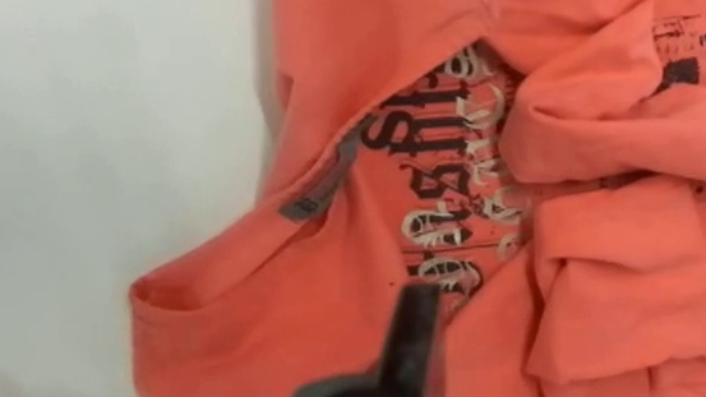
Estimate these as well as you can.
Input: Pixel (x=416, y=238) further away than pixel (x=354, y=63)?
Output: Yes
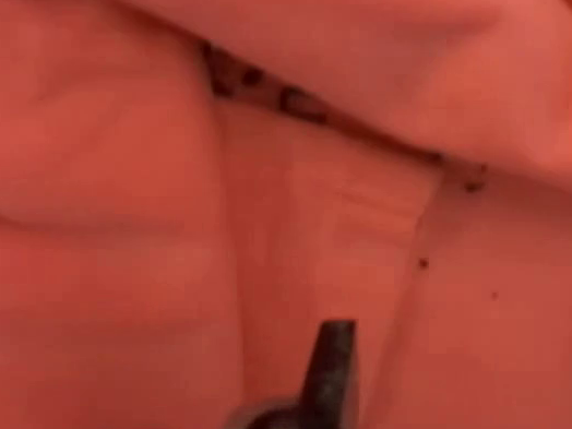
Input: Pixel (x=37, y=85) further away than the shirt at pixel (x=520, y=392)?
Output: No
